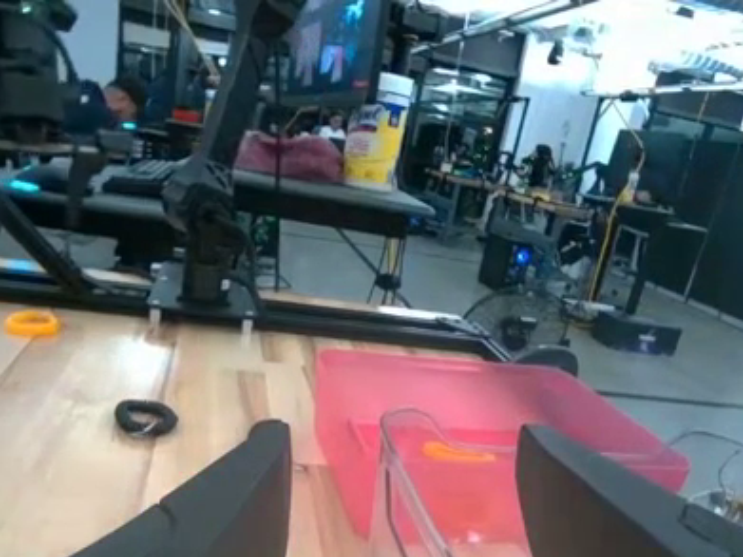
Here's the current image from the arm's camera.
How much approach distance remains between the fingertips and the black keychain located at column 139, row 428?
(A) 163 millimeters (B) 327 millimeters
(B)

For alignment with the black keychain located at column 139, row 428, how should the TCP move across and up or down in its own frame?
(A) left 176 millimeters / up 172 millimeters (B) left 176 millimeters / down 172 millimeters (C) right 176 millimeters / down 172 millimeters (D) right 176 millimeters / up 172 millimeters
(B)

